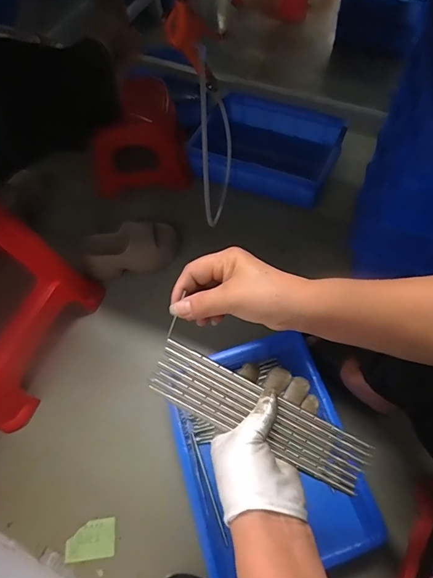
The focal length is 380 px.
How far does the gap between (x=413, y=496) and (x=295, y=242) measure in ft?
2.434

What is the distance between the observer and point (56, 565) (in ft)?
2.301

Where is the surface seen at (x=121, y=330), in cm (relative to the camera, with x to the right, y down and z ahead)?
(-24.0, 10.6, 95.8)

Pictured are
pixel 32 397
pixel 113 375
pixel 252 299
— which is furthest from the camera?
pixel 113 375

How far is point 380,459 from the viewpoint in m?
0.748

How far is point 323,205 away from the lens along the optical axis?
1004mm

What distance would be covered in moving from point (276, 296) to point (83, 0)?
1.590 meters

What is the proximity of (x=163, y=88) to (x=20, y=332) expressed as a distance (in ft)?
2.557

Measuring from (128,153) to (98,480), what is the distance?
807 mm

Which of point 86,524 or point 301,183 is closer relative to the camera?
point 86,524

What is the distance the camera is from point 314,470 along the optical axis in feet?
1.116

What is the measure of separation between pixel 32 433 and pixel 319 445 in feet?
2.278

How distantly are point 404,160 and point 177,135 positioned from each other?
0.752 m

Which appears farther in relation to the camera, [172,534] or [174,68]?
[174,68]

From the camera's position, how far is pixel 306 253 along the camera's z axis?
46.58 inches

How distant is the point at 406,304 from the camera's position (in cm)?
32.9

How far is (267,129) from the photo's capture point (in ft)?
4.109

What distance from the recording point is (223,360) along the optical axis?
775mm

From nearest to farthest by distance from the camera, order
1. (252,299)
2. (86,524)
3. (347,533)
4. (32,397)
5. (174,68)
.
(252,299) < (347,533) < (86,524) < (32,397) < (174,68)

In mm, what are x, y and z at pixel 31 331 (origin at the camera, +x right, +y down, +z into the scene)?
(-390, 90, 813)

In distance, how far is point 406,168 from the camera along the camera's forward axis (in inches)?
21.59

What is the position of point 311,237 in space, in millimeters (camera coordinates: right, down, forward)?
(295, -160, 1157)

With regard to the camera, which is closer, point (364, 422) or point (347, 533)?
point (347, 533)
